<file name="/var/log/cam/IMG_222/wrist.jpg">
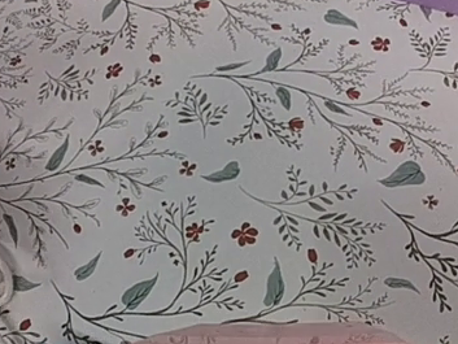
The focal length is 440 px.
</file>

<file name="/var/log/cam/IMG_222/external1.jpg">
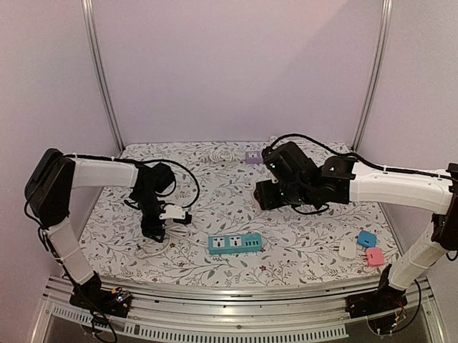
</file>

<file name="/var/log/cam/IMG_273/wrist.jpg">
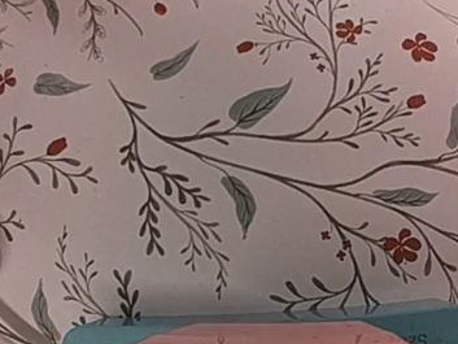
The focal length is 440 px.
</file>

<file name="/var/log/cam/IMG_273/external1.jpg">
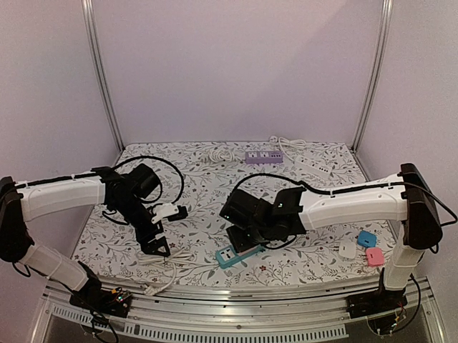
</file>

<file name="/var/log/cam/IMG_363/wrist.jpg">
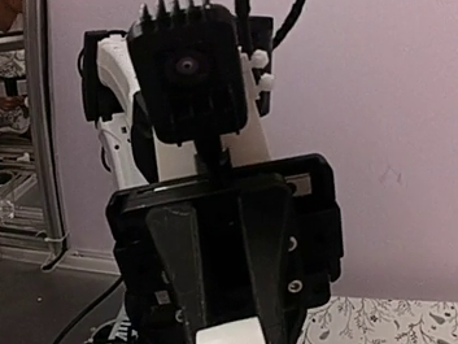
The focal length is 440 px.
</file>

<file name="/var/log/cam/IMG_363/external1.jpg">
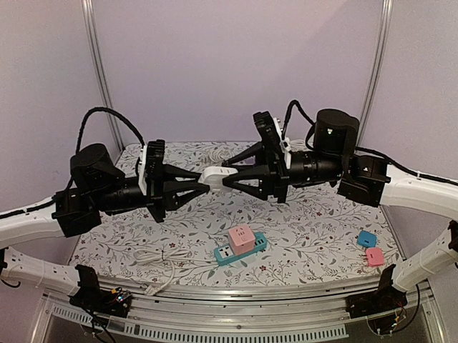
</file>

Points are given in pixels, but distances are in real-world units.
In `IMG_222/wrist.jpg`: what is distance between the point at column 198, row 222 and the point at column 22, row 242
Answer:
14.6cm
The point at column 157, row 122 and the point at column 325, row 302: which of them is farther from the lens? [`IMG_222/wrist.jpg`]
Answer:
The point at column 157, row 122
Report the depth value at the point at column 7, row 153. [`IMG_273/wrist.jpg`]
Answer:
20.4cm
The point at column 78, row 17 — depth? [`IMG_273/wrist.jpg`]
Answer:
21.7cm
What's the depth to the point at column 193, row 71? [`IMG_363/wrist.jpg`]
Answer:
14.7cm
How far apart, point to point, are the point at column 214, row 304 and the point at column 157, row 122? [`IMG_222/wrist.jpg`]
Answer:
15.2cm
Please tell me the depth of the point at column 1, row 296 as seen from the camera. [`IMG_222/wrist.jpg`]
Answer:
30.9cm
